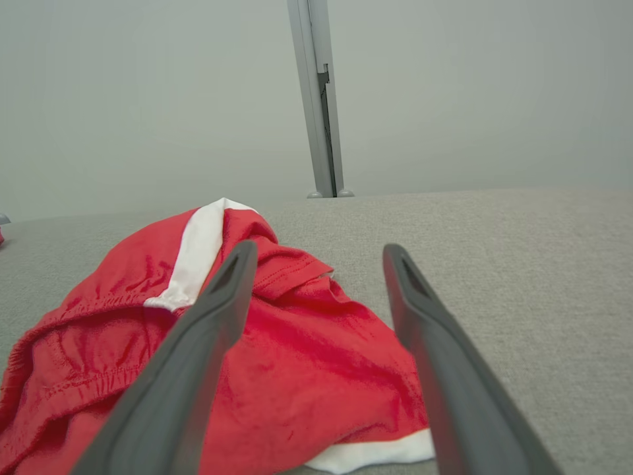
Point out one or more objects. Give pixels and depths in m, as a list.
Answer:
- garment (299, 356): 0.199 m

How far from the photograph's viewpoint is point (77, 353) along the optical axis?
183 millimetres

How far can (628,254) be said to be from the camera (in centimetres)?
24.8

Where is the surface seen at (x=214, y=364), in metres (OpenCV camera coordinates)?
(-0.023, 0.029, 0.073)

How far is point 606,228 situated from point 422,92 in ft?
1.30

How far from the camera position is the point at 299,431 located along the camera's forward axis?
0.15m

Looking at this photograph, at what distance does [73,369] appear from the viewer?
17.4 centimetres

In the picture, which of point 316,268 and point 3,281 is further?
point 3,281

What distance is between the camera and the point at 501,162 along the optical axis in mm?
614

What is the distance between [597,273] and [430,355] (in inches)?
9.89

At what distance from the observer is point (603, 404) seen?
0.518 ft

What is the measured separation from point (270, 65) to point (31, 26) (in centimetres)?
50.0

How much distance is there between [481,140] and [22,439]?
0.70 meters

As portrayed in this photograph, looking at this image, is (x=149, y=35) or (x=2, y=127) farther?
(x=2, y=127)

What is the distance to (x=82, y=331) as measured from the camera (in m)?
0.20

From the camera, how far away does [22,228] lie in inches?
19.07

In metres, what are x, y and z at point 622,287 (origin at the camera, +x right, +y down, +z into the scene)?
(0.222, 0.037, 0.220)

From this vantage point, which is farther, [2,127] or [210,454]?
[2,127]
